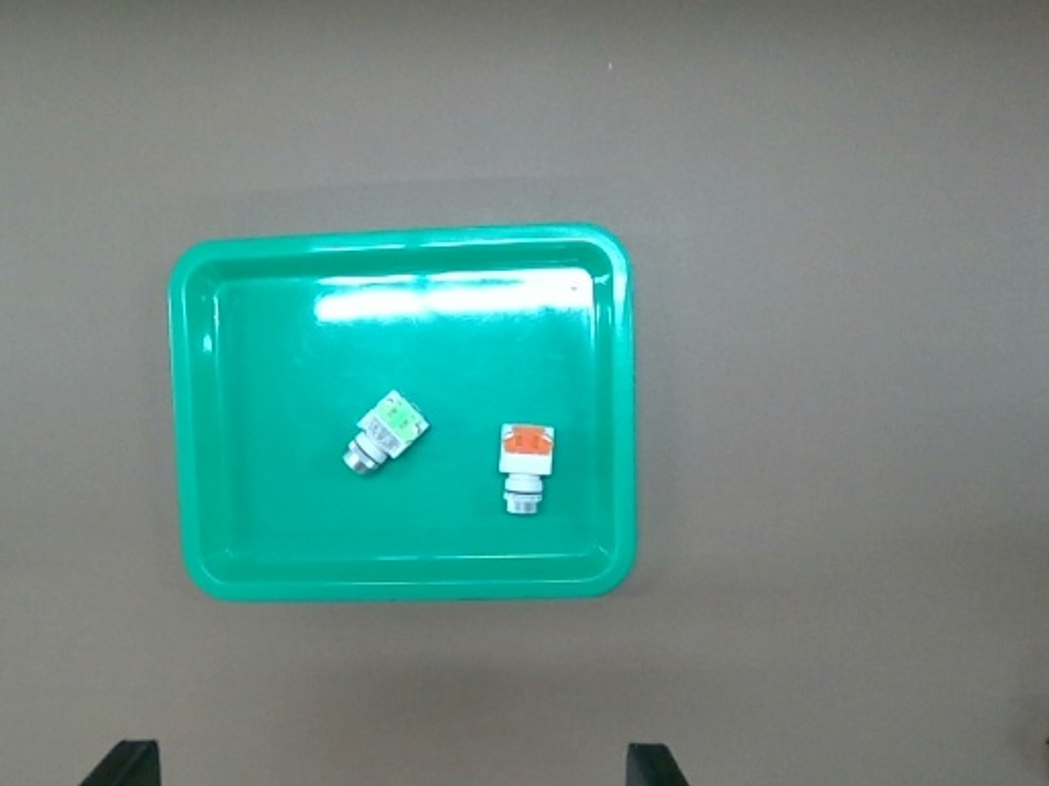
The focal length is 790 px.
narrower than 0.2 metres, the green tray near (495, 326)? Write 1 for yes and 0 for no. 0
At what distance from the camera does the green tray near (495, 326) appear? approx. 584 millimetres
